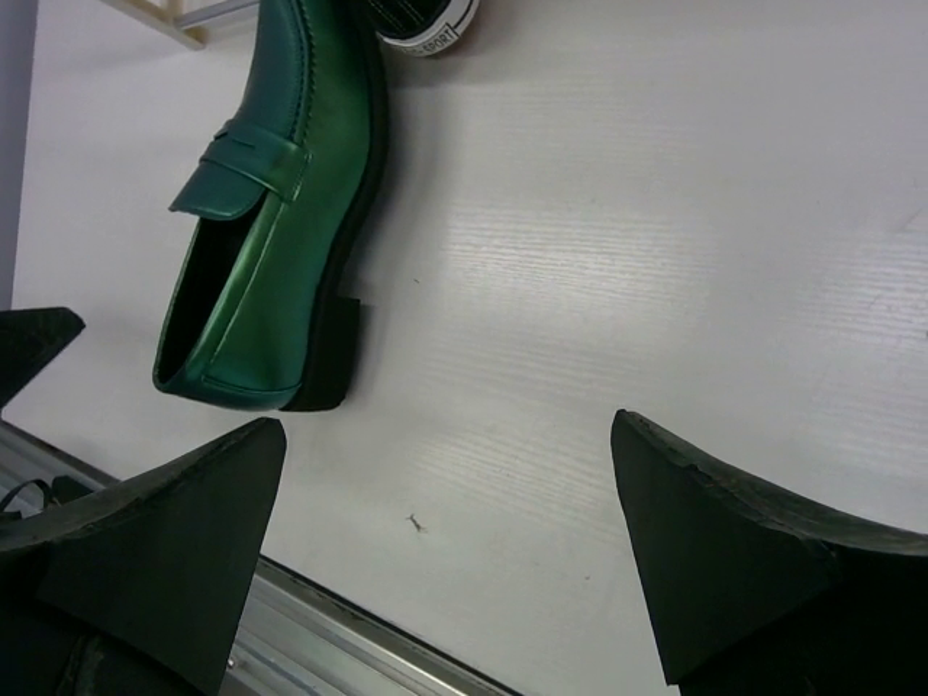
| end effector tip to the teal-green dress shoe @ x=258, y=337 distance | 209 mm |
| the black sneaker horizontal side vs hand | left |
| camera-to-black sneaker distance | 310 mm |
